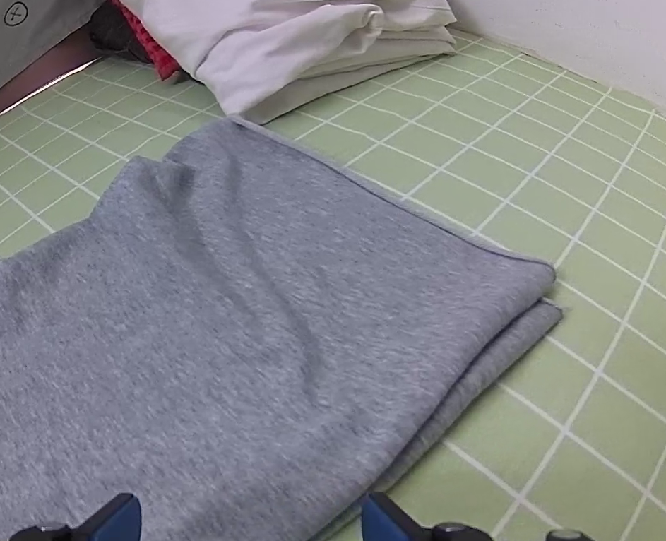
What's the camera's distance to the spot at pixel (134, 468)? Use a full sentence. The range from the camera to the spot at pixel (134, 468) is 0.188m.
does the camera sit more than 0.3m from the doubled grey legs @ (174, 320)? No
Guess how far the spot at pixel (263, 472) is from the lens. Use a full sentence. Judging by eye, the spot at pixel (263, 472) is 0.185m from the camera.
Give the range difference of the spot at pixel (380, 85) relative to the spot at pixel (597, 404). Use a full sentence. The spot at pixel (380, 85) is farther from the camera than the spot at pixel (597, 404) by 0.206m.
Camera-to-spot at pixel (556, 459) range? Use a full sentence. The spot at pixel (556, 459) lies at roughly 0.192m from the camera.
